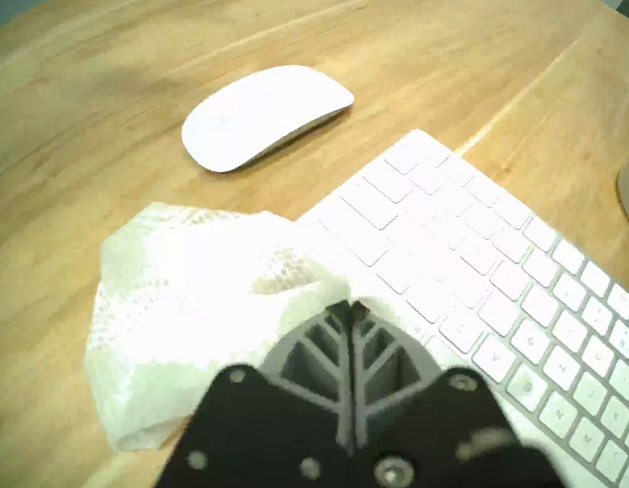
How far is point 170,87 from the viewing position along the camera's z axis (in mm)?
218

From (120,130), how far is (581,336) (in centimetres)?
28.4

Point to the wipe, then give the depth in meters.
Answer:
(185, 297), 0.141 meters

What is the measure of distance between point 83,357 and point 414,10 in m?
0.40

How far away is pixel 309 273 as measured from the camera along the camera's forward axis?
0.14 m

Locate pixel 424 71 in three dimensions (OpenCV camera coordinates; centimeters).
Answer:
(8.8, -14.1, 24.1)

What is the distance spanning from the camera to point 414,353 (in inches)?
3.24

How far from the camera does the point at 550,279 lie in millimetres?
146

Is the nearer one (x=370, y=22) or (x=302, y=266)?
(x=302, y=266)

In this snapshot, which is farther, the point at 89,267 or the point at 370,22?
the point at 370,22

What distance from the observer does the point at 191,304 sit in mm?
139

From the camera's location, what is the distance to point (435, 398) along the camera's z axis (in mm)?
63

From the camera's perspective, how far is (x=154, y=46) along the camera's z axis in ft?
0.81

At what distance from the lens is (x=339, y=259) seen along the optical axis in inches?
5.95

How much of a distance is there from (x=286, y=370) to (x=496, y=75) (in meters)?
0.29

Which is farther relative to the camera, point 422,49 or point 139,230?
point 422,49

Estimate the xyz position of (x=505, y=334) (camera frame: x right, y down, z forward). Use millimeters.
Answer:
(85, 42, 135)

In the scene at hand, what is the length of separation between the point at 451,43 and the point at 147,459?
1.204ft
